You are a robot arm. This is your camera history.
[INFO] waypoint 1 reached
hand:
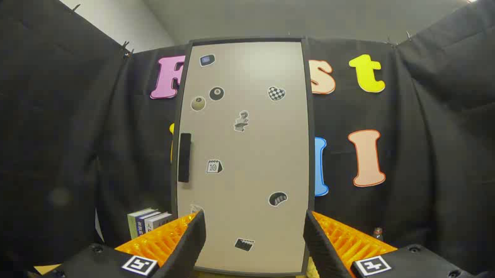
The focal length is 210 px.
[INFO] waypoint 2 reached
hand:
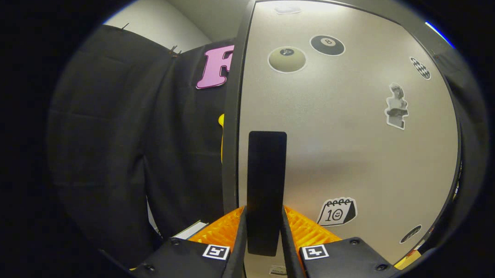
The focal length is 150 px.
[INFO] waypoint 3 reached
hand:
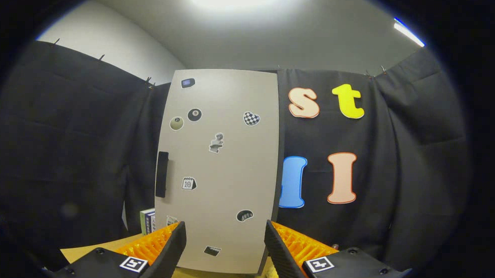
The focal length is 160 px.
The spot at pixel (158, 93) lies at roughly 44.2 inches from the camera.
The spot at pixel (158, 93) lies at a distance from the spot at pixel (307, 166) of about 47.1 inches.
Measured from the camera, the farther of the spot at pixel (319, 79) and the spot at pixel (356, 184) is the spot at pixel (319, 79).
